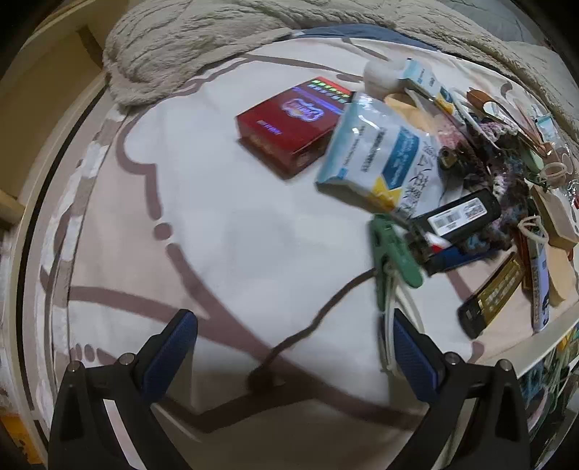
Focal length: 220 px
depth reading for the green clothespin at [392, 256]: 10.3 centimetres.
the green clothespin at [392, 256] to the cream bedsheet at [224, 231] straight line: 9.2 centimetres.
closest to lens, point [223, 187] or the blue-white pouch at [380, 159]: The blue-white pouch at [380, 159].
